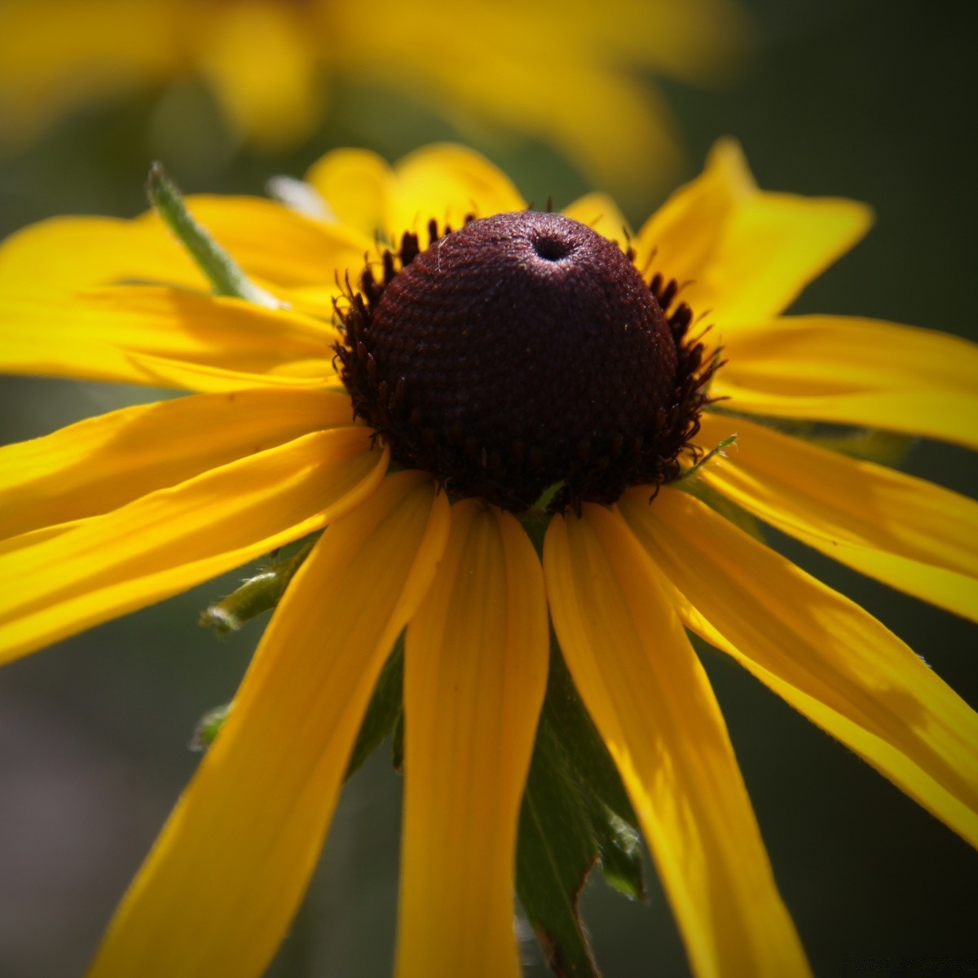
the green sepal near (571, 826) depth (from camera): 0.07 m
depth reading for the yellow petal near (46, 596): 0.07 m
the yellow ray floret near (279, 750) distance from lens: 0.06 m
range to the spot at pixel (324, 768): 0.06 m
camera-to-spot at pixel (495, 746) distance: 0.07 m
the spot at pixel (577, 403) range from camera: 0.08 m
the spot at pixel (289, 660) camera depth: 0.07 m
